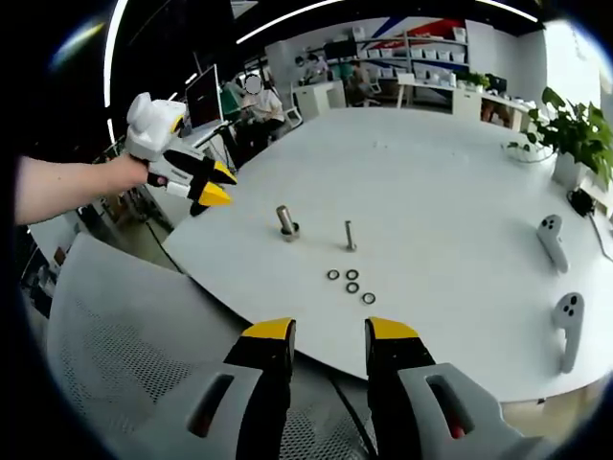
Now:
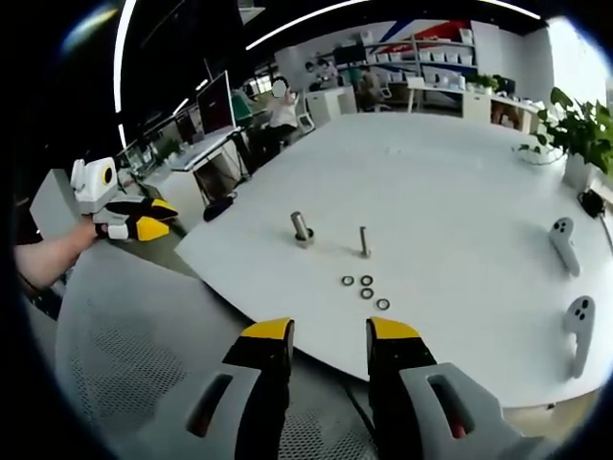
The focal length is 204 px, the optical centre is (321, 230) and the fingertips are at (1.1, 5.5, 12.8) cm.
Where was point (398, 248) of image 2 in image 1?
[384, 242]
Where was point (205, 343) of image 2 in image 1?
[194, 340]
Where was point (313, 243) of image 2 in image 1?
[299, 237]
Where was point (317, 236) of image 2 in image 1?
[302, 230]
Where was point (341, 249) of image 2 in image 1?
[326, 243]
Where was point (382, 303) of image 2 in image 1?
[367, 297]
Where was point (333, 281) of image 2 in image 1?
[319, 275]
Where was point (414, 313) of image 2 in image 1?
[401, 308]
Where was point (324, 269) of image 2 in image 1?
[309, 264]
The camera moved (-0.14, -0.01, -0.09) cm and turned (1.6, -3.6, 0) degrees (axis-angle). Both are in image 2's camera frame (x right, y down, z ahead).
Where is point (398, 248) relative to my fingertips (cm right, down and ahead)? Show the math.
In image 1: (384, 242)
Lens distortion: small
With the camera's turn undone = (384, 242) rotated by (-1.6, 3.6, 0) degrees = (398, 248)
Shift in x = 398 - 398 = 0 px, too small to triangulate
Depth by eye ~ 31.5 cm
Right of the camera ~ 12.6 cm
Down from the camera ~ 3.0 cm
From the fingertips = (right, down, depth) - fingertips = (12.6, 3.0, 31.5) - (1.1, 5.5, 12.8) = (11.5, -2.5, 18.7) cm
Would the fingertips close on that exact spot? no
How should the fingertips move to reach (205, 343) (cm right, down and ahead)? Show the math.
In image 1: (194, 340)
Lens distortion: too large to triangulate
Depth by eye ~ 25.2 cm
Right of the camera ~ -18.9 cm
Down from the camera ~ 18.4 cm
From the fingertips = (right, down, depth) - fingertips = (-18.9, 18.4, 25.2) - (1.1, 5.5, 12.8) = (-20.0, 12.9, 12.4) cm
Would the fingertips close on that exact spot? no
